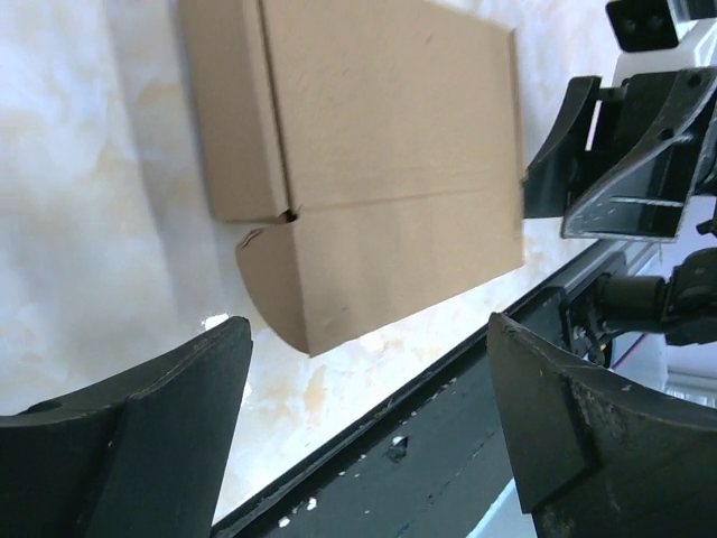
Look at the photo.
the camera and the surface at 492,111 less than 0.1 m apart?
no
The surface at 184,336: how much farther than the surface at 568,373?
0.086 m
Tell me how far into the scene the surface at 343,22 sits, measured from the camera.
0.163 m
